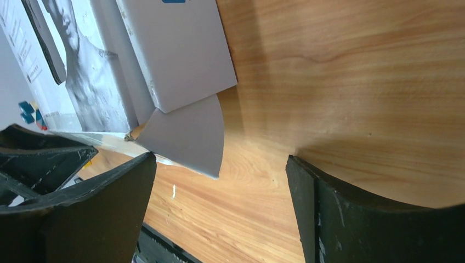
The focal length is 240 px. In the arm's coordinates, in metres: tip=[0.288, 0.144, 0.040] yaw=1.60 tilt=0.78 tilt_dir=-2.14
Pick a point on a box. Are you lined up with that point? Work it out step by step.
Box: at (126, 67)
Spot straight below the gripper: (220, 158)
Offset right in the image ≈ -0.031 m
Offset up in the image ≈ 0.059 m
Image right, in the arm's axes = (cos(yaw), sin(yaw)) = (cos(1.60), sin(1.60)) = (-0.029, 1.000)
Image up, in the arm's axes = (-sin(yaw), cos(yaw)) = (-1.000, -0.029)
Move = offset right × image right + offset up × image up = -0.031 × (-0.029, 1.000) + 0.059 × (-1.000, -0.029) = (-0.058, -0.033) m
Target = tip + move = (0.288, 0.144) + (-0.058, -0.033) = (0.230, 0.111) m
Distance to move = √((-0.058)² + (-0.033)²) = 0.067 m
Lined up (within 0.02 m)? 0.067 ≥ 0.02, so no
